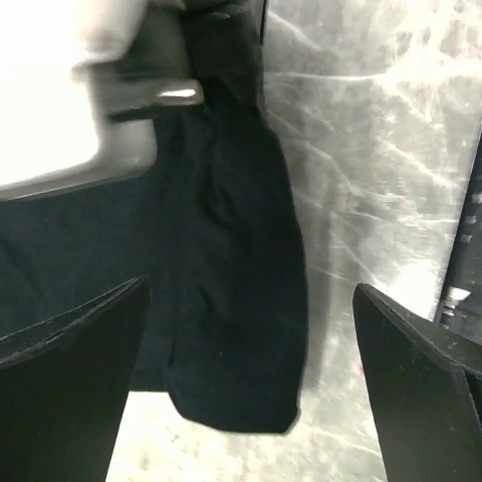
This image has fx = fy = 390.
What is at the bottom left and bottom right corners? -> Dark gripper fingers
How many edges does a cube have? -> Twelve edges
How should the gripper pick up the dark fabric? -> Pinch a fold or edge of it gently and lift slowly.
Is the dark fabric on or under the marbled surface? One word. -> On
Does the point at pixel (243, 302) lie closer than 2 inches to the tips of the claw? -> No
